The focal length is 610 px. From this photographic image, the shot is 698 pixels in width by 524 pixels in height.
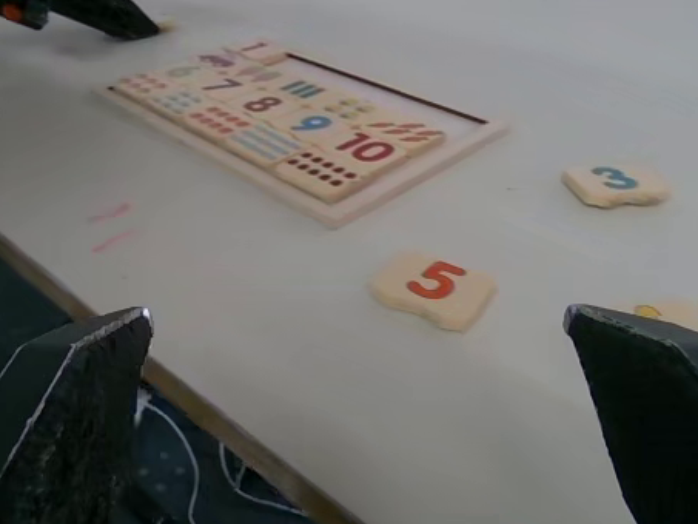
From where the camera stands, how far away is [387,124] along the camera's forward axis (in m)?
0.309

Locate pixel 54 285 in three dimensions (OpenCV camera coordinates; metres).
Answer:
(-0.108, 0.009, 0.213)

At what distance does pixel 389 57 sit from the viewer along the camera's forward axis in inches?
15.61

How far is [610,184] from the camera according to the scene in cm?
26.7

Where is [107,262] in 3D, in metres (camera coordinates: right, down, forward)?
(-0.091, 0.000, 0.220)

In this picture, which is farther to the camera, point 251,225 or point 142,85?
point 142,85

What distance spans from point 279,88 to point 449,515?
0.858 ft

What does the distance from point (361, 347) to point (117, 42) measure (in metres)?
0.338

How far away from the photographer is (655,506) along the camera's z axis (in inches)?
3.16

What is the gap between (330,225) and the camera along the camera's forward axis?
0.243 meters

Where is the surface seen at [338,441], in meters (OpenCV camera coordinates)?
(-0.003, 0.048, 0.162)

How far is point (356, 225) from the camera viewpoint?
0.803 feet

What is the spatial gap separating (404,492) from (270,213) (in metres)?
0.135

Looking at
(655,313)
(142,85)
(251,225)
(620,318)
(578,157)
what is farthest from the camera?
(142,85)

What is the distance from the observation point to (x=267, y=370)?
0.180m

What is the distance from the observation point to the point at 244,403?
171 millimetres

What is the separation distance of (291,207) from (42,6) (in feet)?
0.836

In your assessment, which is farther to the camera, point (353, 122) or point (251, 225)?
point (353, 122)

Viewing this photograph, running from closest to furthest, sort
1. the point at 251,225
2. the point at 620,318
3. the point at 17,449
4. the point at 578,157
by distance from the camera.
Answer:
the point at 17,449 < the point at 620,318 < the point at 251,225 < the point at 578,157

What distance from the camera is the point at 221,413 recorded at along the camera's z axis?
16.8 cm

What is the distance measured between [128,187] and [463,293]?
6.09 inches

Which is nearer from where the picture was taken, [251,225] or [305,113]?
[251,225]

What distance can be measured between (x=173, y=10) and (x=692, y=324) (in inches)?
17.35
